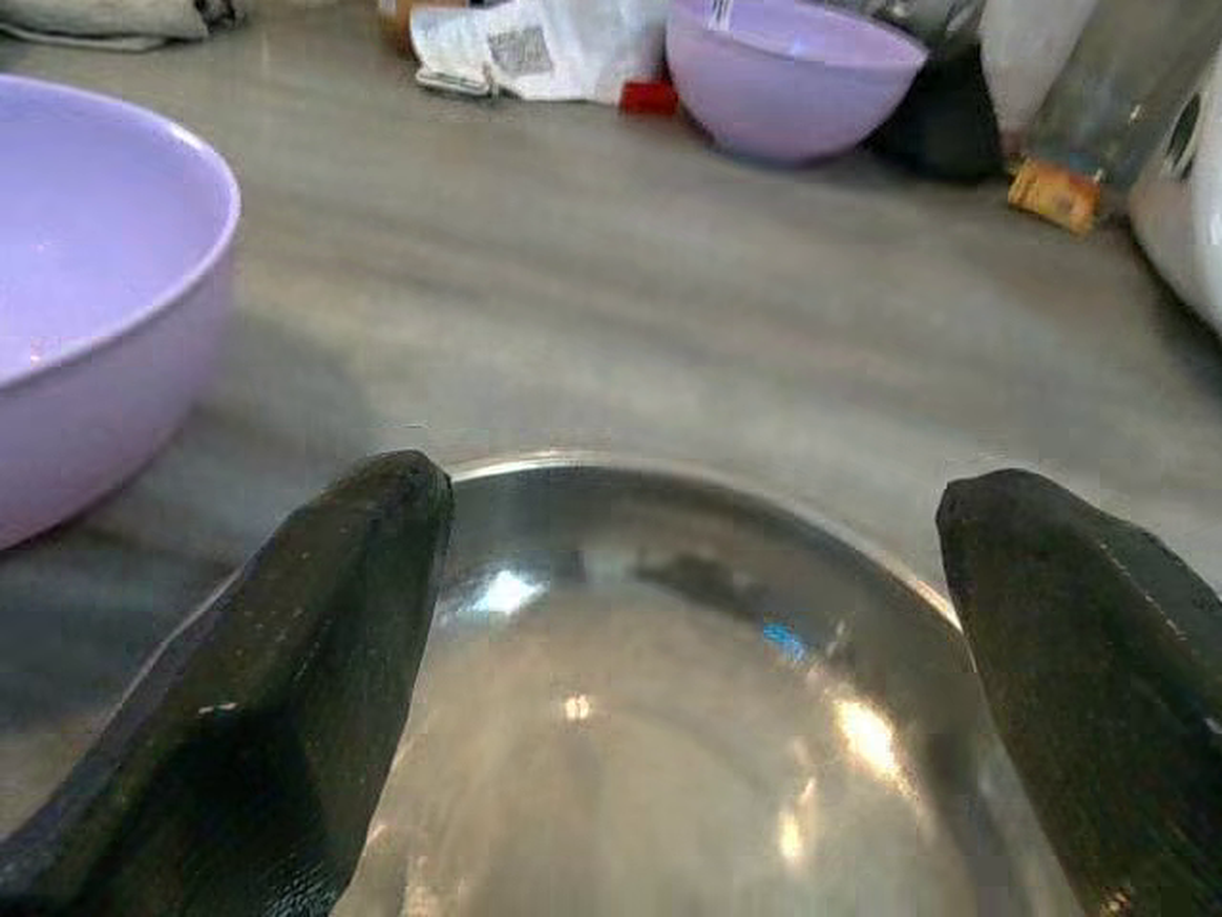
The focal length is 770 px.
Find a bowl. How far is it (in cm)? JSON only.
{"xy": [791, 85], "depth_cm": 37.5}
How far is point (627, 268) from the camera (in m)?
0.306
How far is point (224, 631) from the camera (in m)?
0.061
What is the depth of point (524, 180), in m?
0.357
